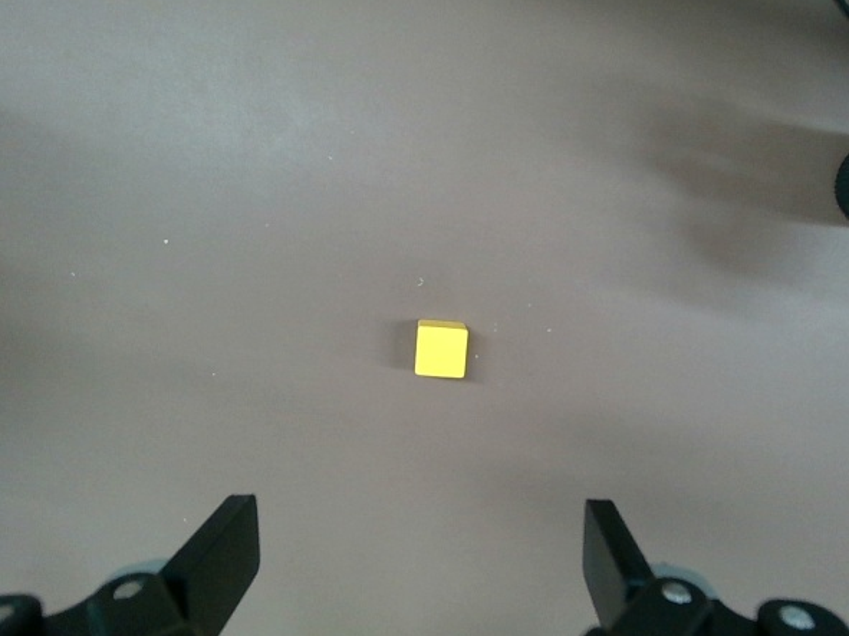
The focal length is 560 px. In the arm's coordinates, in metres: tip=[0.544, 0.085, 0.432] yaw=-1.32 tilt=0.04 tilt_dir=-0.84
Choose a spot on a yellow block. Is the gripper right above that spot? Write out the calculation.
Yellow block: pixel (441, 343)
Spot straight below the gripper: (435, 333)
Offset right in the image ≈ 0.006 m
Offset up in the image ≈ -0.011 m
Image right, in the arm's axes = (cos(yaw), sin(yaw)) = (cos(-1.32), sin(-1.32)) = (0.248, -0.969)
Image up, in the arm's axes = (-sin(yaw), cos(yaw)) = (0.969, 0.248)
Move = offset right × image right + offset up × image up = 0.006 × (0.248, -0.969) + (-0.011) × (0.969, 0.248) = (-0.009, -0.009) m
Goal = tip + move = (0.544, 0.085) + (-0.009, -0.009) = (0.535, 0.076) m
Distance to move = √((-0.009)² + (-0.009)²) = 0.013 m
Lined up (within 0.02 m)? 0.013 < 0.02, so yes
